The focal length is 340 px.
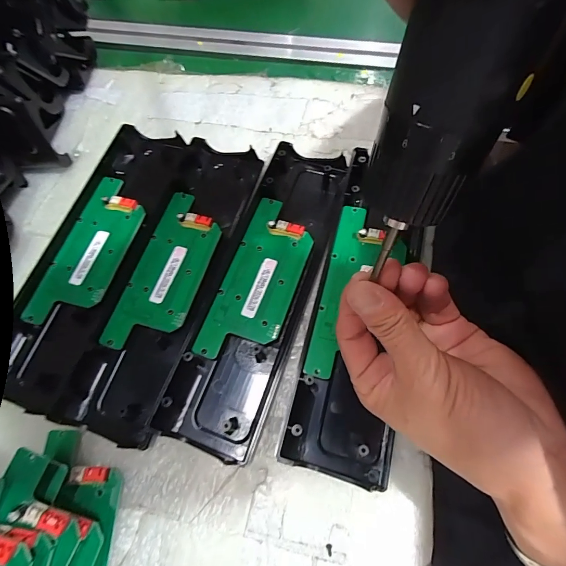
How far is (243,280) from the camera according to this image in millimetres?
257

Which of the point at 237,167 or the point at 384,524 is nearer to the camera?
the point at 384,524

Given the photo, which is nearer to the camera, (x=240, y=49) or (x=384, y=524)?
(x=384, y=524)

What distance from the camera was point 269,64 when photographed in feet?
1.237

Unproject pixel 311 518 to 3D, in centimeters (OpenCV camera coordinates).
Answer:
(1.7, 14.3, 20.4)

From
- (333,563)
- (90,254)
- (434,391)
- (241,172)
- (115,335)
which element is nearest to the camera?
(434,391)

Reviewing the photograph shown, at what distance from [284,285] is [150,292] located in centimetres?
10.3

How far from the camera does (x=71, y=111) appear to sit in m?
0.355

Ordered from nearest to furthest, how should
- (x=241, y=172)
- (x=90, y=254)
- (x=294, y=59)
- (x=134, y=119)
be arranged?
1. (x=90, y=254)
2. (x=241, y=172)
3. (x=134, y=119)
4. (x=294, y=59)

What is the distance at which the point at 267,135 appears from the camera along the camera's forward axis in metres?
0.327

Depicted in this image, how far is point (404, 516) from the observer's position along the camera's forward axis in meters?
0.200

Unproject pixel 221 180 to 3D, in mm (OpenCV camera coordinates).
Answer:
(-56, -93, 305)

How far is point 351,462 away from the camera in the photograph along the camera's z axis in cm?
21.1

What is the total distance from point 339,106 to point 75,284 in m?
0.291

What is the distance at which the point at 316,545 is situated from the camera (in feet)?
0.651

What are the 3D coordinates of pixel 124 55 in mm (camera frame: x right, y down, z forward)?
(-191, -274, 405)

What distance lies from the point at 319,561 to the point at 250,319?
5.93 inches

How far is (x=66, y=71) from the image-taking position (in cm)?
34.5

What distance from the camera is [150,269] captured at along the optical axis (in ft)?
0.871

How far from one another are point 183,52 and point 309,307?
0.350m

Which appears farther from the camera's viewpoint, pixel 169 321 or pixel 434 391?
pixel 169 321

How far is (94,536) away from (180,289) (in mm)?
158

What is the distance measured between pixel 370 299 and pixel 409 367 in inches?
1.36
